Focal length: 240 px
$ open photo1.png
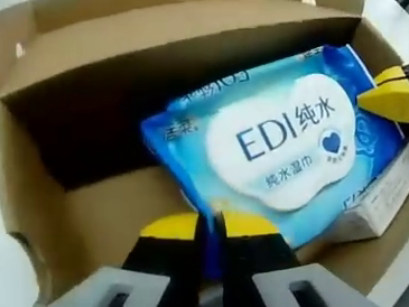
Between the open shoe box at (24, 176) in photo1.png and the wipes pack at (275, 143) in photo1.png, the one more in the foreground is the open shoe box.
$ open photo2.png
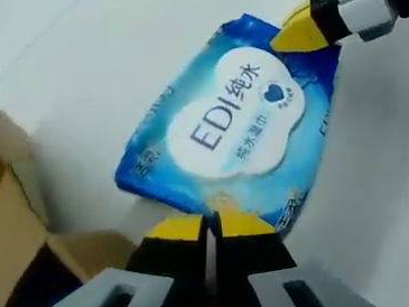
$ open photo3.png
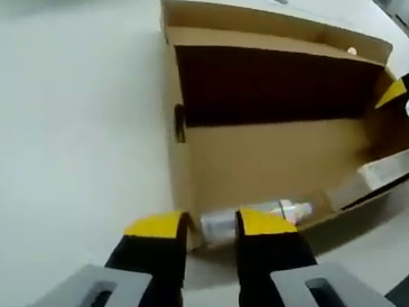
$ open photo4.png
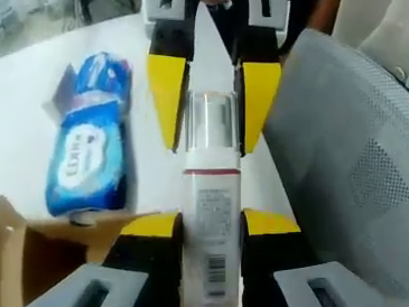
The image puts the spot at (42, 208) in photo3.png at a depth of 0.179 meters.
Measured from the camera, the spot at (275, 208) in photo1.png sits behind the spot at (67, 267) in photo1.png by 0.033 meters.
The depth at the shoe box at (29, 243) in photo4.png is 0.181 meters.
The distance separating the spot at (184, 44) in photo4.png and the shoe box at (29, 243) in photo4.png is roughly 0.240 meters.
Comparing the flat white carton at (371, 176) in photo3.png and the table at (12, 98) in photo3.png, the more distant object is the table.
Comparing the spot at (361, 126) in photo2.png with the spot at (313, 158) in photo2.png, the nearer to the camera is the spot at (313, 158) in photo2.png.
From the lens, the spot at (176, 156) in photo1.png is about 0.130 meters away.
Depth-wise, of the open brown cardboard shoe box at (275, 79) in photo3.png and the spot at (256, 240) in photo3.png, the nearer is the spot at (256, 240) in photo3.png.
